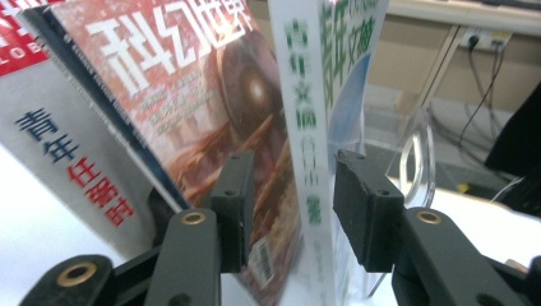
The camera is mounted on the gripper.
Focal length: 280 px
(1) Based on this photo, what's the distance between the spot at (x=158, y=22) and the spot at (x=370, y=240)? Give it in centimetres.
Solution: approximately 18.0 cm
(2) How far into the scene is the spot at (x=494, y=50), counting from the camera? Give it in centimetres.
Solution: approximately 116.9 cm
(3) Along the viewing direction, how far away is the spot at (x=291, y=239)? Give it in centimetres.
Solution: approximately 28.1 cm
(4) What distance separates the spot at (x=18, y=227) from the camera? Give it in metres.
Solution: approximately 0.297 m
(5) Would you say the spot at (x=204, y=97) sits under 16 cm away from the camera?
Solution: no
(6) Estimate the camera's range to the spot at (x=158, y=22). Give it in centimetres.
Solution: approximately 17.8 cm
